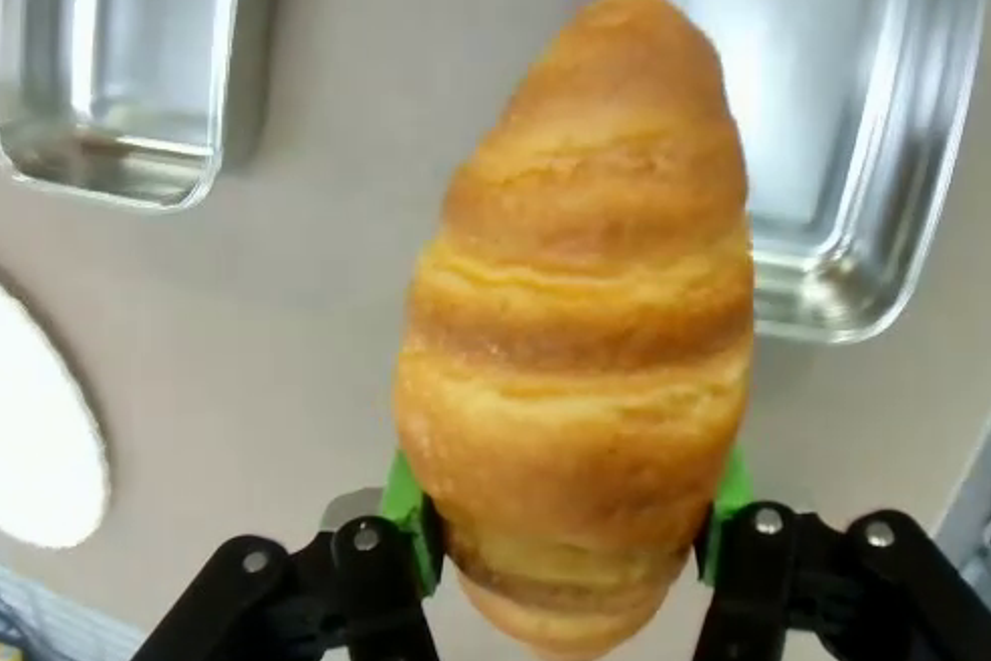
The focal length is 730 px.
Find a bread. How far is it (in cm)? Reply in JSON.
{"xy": [579, 325], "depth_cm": 10.0}
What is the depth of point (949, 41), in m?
0.230
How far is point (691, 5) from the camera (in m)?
0.274
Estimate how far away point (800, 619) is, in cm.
9.6
